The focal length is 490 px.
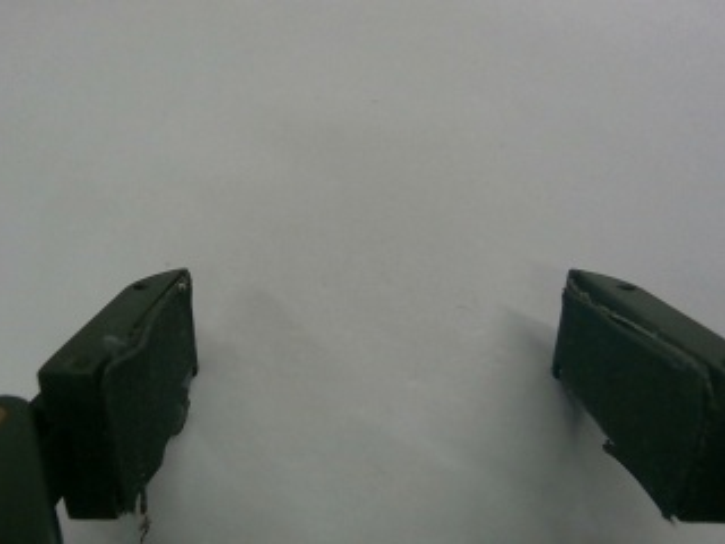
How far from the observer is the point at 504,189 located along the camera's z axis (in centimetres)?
15.9

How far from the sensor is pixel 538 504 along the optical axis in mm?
120

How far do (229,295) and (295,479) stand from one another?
51 mm

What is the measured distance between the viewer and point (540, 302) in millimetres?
144

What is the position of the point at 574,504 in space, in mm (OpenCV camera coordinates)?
(51, 56, 121)

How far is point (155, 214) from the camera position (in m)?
0.14

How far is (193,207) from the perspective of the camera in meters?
0.14

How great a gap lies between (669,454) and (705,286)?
96 mm

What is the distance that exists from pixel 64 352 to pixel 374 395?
7.6cm

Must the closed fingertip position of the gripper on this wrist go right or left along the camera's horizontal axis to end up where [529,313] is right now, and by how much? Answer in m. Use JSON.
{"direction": "right", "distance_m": 0.045}

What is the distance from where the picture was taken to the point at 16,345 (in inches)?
4.83

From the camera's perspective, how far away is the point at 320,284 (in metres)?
0.14

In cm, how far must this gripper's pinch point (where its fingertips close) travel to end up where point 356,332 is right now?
2.0

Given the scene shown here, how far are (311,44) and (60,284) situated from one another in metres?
0.12

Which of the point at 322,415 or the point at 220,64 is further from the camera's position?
the point at 220,64

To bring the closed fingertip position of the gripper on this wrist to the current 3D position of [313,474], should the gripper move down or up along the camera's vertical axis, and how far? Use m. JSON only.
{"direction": "down", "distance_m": 0.039}

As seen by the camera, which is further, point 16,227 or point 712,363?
point 16,227

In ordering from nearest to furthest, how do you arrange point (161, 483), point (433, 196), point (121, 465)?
point (121, 465), point (161, 483), point (433, 196)

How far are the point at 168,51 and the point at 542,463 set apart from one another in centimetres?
17.7

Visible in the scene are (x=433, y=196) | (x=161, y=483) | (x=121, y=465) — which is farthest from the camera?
(x=433, y=196)

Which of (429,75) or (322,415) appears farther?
(429,75)

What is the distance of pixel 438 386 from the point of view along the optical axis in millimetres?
130

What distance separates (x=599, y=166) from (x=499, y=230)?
0.05 meters

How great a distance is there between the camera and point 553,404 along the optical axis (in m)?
0.13

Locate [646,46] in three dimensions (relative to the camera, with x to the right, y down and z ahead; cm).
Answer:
(11.2, -8.9, 19.9)

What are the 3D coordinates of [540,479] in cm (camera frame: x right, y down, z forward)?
(4.3, 5.1, 12.2)

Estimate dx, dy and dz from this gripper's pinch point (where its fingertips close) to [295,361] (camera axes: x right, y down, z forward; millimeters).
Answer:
(-20, 15, 16)
